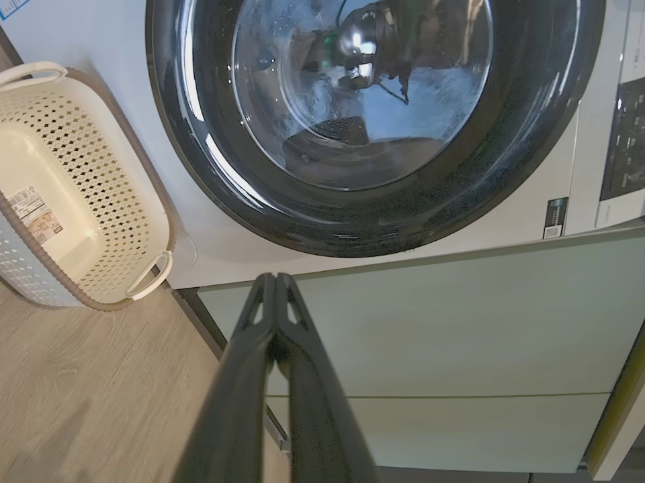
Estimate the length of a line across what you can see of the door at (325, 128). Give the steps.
Actual span ≈ 48.1 cm
Endpoints: (164, 128), (565, 128)
Span in pixels = 565 - 164 = 401 px
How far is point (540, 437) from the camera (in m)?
0.74
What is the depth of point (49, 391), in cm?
46.5
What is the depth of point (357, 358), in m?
0.72
